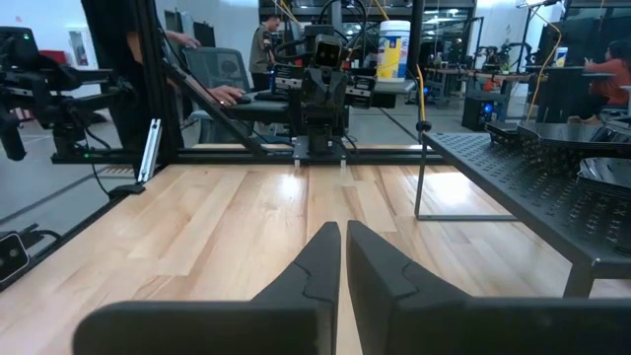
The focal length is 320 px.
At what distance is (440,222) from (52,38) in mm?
5110

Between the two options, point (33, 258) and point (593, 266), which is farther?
point (33, 258)

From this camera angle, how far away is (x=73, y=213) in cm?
53.2

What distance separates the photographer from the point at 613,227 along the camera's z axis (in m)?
0.210

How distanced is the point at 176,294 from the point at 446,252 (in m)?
0.333

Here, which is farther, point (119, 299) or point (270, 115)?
point (270, 115)

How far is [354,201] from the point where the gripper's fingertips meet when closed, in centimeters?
46.6

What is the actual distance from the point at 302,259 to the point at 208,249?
1.267 feet

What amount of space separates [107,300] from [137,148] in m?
0.561

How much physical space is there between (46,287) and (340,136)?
0.639 m

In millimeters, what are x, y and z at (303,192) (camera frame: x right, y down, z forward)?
(-18, 25, 608)

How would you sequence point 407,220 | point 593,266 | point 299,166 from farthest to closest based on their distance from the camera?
point 299,166, point 407,220, point 593,266

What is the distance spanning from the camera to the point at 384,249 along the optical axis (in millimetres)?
81

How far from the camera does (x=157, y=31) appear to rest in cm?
66.4

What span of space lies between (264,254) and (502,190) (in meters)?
0.280

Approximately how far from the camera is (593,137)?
321 millimetres

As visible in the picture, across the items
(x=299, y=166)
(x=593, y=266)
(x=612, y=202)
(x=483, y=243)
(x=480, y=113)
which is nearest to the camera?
(x=593, y=266)

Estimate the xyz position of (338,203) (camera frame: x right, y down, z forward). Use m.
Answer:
(0.045, 0.042, 0.561)

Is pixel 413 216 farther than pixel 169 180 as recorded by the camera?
No

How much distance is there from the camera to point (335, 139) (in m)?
0.795

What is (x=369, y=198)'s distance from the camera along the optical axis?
1.916 ft

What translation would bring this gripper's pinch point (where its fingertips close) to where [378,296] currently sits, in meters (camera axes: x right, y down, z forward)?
(0.004, 0.007, -0.039)

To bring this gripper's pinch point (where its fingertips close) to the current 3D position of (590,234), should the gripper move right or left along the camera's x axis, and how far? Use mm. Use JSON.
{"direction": "right", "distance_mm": 167}

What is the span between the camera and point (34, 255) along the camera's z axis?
1.306ft

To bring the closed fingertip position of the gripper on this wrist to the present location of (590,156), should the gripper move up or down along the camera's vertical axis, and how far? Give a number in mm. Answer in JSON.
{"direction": "up", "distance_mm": 39}

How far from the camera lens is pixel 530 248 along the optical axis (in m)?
0.432

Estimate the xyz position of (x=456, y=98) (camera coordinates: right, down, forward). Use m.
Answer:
(2.712, -1.532, 5.992)
